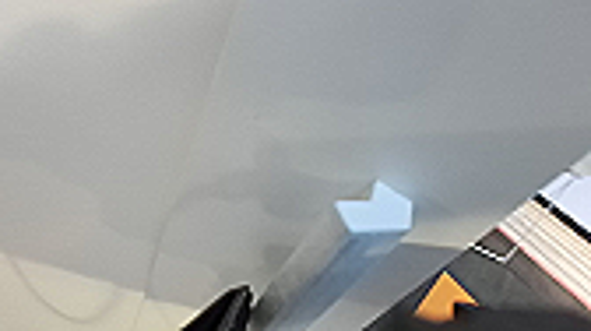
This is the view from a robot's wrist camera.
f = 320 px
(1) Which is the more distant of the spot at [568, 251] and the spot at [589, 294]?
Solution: spot at [568, 251]
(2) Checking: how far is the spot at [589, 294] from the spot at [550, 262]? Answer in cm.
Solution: 31
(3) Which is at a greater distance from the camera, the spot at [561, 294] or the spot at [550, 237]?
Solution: spot at [550, 237]
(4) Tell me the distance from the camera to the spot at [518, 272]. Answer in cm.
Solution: 223
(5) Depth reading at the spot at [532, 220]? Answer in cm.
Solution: 299
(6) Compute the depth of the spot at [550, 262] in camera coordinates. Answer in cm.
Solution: 256
